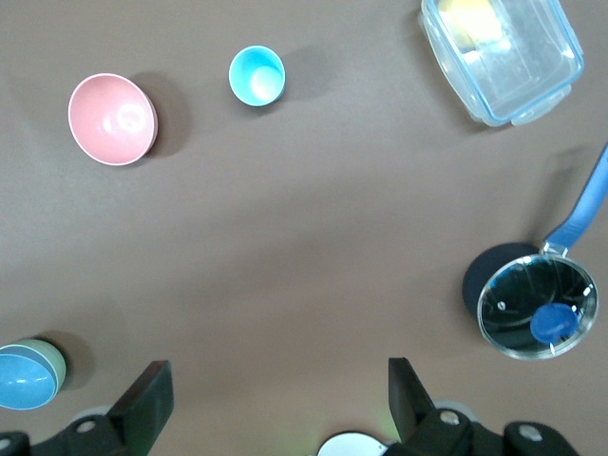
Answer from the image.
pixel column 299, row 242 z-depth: 0.627 meters.
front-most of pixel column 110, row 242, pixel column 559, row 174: Pixel column 559, row 174.
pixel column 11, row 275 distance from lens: 0.693 meters.
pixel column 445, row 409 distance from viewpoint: 0.107 meters.
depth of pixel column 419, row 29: 0.529 meters.
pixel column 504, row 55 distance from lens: 0.499 meters.
